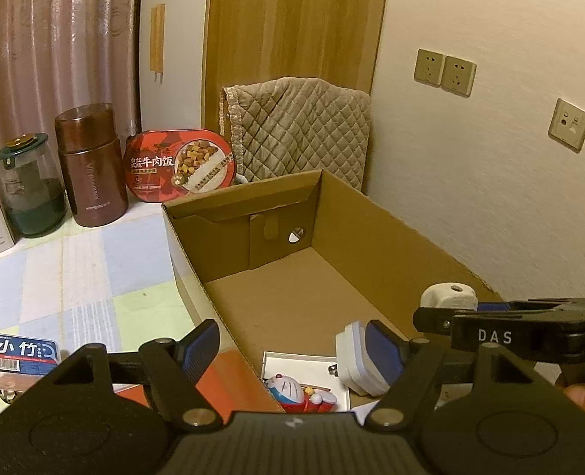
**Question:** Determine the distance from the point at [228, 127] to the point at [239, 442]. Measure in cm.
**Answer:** 63.9

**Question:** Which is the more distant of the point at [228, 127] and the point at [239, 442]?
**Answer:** point at [228, 127]

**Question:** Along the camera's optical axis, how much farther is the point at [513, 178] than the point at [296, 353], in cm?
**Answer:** 26.2

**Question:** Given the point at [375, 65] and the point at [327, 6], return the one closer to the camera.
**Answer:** point at [327, 6]

